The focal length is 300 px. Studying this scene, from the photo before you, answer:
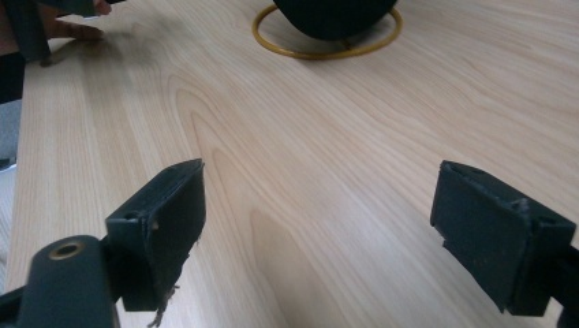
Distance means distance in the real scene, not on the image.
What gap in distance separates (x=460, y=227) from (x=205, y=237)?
122 mm

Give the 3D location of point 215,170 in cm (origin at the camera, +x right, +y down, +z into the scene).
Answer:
(-4.7, 0.4, 19.1)

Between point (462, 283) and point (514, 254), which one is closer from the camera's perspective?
point (514, 254)

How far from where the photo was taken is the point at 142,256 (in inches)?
2.56

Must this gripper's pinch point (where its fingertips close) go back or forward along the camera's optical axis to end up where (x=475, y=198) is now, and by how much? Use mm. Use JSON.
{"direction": "back", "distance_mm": 35}

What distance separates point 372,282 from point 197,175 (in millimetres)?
97

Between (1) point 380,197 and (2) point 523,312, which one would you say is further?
(1) point 380,197

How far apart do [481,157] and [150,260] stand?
0.19m

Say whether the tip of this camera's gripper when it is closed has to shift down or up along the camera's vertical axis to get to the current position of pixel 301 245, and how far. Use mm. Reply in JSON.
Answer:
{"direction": "down", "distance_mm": 35}

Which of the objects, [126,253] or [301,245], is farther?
[301,245]

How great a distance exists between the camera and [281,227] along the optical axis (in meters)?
0.16

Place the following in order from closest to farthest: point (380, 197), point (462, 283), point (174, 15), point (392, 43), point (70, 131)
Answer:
1. point (462, 283)
2. point (380, 197)
3. point (70, 131)
4. point (392, 43)
5. point (174, 15)

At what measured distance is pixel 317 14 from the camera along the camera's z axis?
23.3cm

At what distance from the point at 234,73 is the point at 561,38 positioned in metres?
0.30

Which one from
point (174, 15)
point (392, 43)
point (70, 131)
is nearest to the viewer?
point (70, 131)

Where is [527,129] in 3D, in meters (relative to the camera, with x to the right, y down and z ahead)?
(0.160, -0.023, 0.197)

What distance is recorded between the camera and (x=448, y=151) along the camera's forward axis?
0.619 feet

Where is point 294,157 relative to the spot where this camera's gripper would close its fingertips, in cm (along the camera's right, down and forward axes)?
(-0.5, -1.0, 8.1)

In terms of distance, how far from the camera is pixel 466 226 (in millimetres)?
81

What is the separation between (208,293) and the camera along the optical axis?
0.14 metres

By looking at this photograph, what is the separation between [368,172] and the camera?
0.18 meters

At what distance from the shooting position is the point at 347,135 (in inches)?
8.03

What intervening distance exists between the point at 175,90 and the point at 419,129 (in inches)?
7.85

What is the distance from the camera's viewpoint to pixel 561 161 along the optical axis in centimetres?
17.7

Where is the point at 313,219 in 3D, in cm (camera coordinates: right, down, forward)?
(1.3, 3.0, 16.2)

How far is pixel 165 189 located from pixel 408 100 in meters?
0.20

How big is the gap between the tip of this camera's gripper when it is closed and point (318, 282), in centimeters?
5.6
